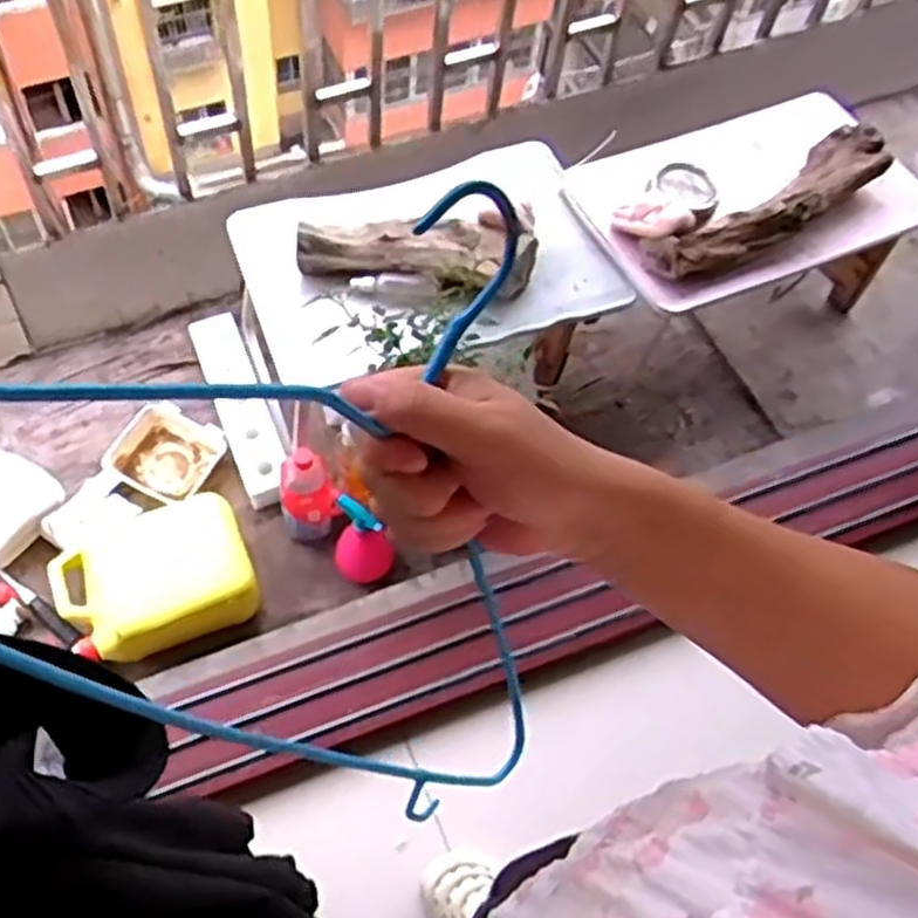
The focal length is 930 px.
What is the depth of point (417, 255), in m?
1.397
